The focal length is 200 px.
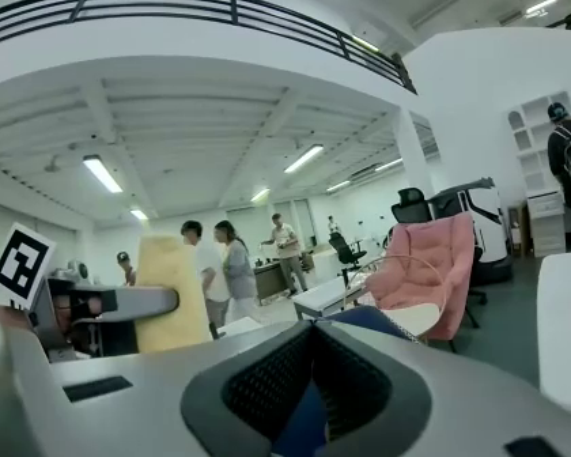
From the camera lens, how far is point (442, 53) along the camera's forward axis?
7.008 ft

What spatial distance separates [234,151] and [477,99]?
13.013 feet

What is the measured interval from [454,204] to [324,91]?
1801 mm

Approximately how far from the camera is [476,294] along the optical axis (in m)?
1.316

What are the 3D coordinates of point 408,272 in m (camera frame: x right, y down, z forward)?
(0.907, 0.343, 1.352)

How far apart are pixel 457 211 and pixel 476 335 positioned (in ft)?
4.007

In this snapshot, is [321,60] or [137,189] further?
[137,189]

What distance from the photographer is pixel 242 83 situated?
182.8 centimetres

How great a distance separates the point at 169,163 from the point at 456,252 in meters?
3.853

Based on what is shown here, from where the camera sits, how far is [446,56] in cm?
209.2

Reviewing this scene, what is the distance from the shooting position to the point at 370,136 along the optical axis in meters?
3.367

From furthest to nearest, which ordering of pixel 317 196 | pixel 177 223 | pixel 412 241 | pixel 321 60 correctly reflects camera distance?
pixel 317 196, pixel 177 223, pixel 321 60, pixel 412 241

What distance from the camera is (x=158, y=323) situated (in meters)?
0.178

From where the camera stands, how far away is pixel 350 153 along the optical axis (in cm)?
451.1

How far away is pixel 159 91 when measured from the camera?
1.617m

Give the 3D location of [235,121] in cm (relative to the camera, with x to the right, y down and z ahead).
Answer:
(-67.7, -138.0, 249.2)

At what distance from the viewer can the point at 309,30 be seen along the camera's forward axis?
79.68 inches

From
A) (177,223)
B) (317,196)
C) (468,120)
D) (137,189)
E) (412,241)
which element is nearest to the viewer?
(412,241)

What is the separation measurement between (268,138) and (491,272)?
316.8 centimetres

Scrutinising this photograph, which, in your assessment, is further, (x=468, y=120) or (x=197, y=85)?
(x=468, y=120)

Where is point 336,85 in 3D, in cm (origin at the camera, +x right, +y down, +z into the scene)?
(47.8, -144.8, 175.2)

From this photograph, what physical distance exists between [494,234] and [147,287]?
99.33 inches
